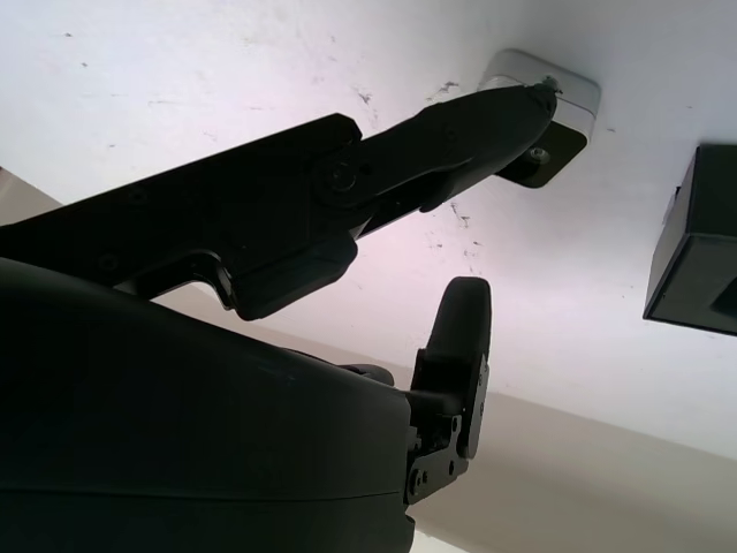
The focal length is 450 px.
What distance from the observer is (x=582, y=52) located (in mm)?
149

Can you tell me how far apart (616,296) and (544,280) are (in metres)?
0.047

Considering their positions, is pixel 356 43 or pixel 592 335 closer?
pixel 356 43

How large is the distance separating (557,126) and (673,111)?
44mm

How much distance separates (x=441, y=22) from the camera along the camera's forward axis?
0.157 m

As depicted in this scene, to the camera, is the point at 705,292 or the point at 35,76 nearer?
the point at 705,292

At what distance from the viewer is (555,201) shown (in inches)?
8.88

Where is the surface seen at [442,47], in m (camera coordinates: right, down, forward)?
(0.024, -0.085, 0.166)

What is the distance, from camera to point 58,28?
0.236 m

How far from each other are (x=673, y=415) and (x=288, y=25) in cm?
57.3

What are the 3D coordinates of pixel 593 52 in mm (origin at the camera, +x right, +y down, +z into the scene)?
(71, -74, 148)

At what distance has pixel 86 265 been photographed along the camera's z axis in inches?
2.72

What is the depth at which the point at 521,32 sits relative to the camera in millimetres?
150

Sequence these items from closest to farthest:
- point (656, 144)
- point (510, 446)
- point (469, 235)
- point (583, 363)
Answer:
point (656, 144), point (469, 235), point (583, 363), point (510, 446)

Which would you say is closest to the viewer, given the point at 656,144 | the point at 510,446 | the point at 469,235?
the point at 656,144

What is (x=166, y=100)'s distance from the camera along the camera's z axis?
0.860ft

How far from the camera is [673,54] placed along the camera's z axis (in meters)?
0.140

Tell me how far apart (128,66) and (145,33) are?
1.47 inches

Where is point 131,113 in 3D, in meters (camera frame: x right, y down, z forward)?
(-0.159, -0.106, 0.289)

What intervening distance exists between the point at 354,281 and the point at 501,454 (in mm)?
577

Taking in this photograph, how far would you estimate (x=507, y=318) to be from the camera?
0.404 metres

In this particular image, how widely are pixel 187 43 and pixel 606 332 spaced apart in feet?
1.127

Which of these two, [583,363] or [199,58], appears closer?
[199,58]
